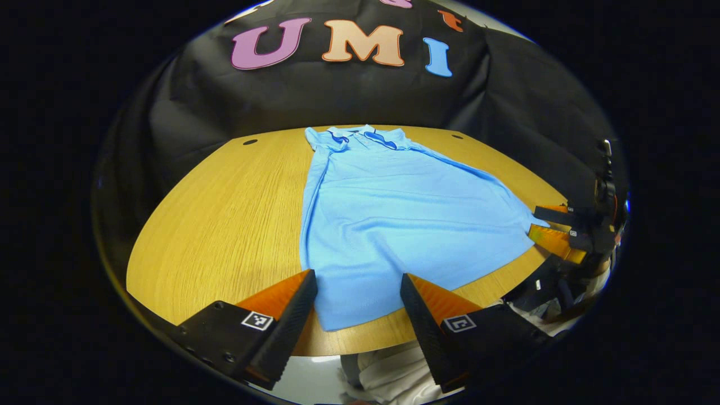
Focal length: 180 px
Looking at the spot at pixel <352, 132> and the spot at pixel <486, 226>, the camera sits closer to the spot at pixel <486, 226>.
The spot at pixel <453, 127> lies at a distance from the spot at pixel <352, 132> of about 58.0 cm.
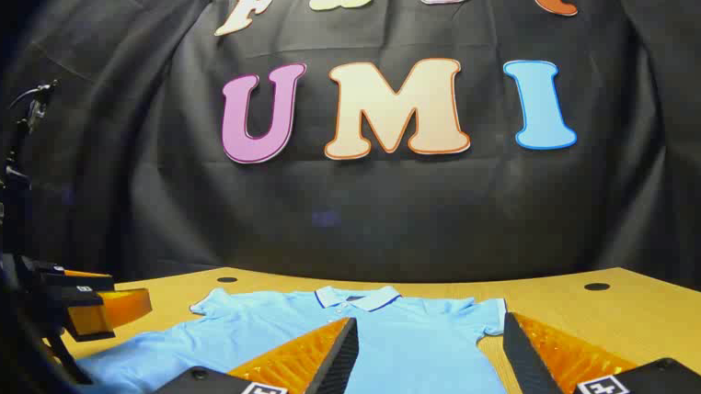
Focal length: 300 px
The spot at pixel <321, 27> lies at a distance from the spot at pixel <490, 143> of about 65.6 cm.
